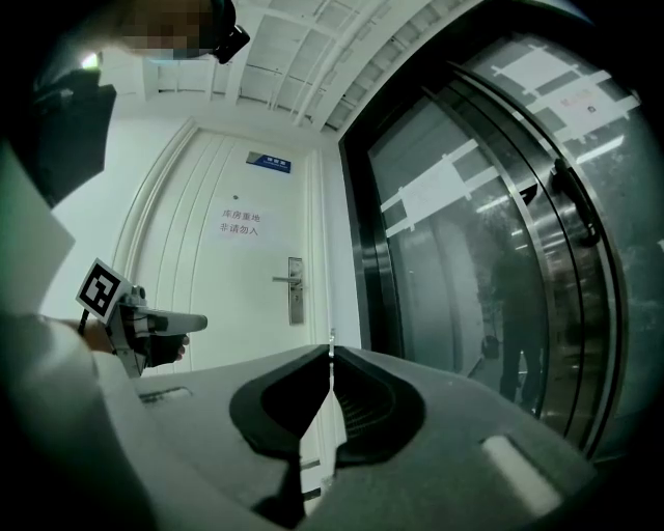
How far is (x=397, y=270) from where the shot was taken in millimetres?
806

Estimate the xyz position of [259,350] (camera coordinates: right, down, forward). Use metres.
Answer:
(-0.321, 0.367, 0.589)

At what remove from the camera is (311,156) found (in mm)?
985

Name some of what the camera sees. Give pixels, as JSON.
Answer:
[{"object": "thin pale metal key", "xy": [330, 337]}]

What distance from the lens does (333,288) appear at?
811 millimetres

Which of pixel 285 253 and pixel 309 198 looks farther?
pixel 309 198

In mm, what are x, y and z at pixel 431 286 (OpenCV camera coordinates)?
(436, 97, 636)

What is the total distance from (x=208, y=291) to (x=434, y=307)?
0.973 meters

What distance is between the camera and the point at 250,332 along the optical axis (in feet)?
1.936

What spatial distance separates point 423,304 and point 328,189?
2.908 ft

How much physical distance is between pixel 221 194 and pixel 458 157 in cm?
113.3

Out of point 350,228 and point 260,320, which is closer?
point 260,320

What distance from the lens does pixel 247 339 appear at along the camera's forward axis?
0.575m

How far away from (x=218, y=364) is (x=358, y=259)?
0.864 meters

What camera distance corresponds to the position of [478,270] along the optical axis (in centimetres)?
46.1

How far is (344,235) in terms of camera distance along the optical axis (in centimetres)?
94.8

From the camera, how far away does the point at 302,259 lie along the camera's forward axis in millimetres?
796

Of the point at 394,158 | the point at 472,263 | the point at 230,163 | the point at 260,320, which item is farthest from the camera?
the point at 394,158
